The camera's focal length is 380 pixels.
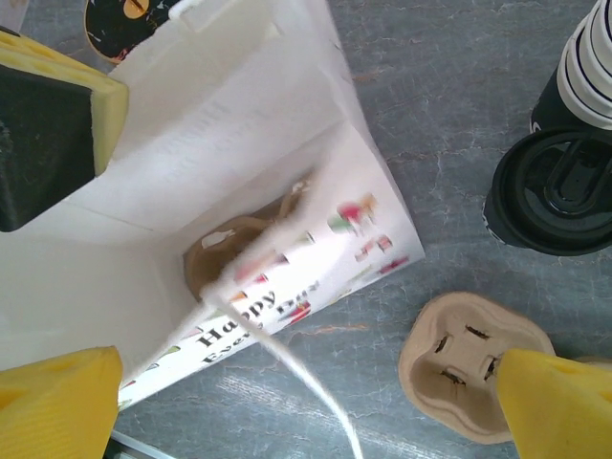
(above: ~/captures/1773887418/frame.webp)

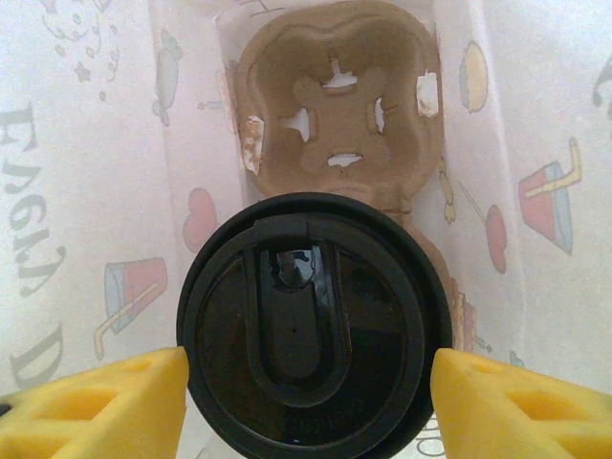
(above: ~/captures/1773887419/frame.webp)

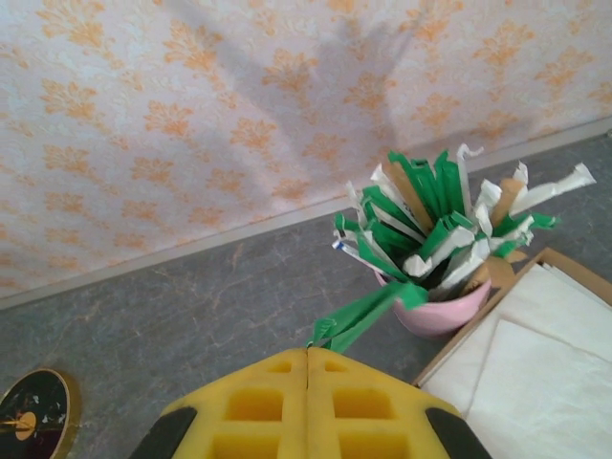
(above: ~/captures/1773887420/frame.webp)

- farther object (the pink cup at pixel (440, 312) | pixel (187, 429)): pink cup at pixel (440, 312)
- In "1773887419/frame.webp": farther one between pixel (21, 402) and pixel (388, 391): pixel (388, 391)
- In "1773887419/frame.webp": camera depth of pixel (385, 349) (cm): 11.2
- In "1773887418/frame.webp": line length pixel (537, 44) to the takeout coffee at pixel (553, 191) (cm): 21.9
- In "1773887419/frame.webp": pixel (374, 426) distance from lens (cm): 10.9
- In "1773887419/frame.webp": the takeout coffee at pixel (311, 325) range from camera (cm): 11.2
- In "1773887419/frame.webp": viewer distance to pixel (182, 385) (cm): 8.9
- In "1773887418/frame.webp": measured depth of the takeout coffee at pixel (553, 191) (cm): 24.0
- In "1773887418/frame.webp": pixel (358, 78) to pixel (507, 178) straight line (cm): 21.6
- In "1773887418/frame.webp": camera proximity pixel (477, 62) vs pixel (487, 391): pixel (487, 391)
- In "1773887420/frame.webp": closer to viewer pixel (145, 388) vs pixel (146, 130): pixel (146, 130)
